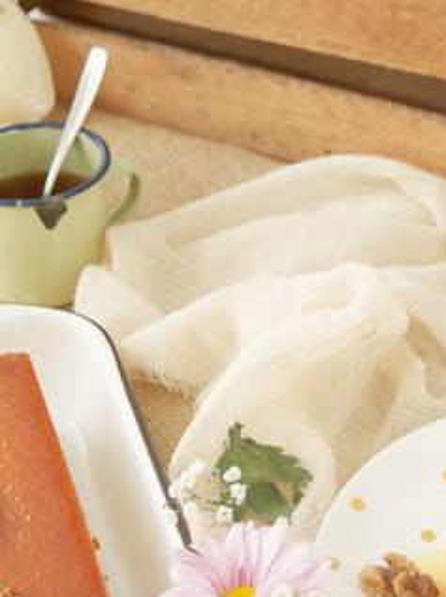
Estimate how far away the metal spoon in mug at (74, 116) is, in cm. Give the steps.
Edges: (100, 46), (50, 196)
Actual size ≈ 12.3 cm
Size in pixels = √((100 − 50)² + (196 − 46)²) = 158 px
Focal length ≈ 1510 px
Distance = focal length × actual size / size in pixels = 1510 × 12.3 / 158 = 117.6 cm
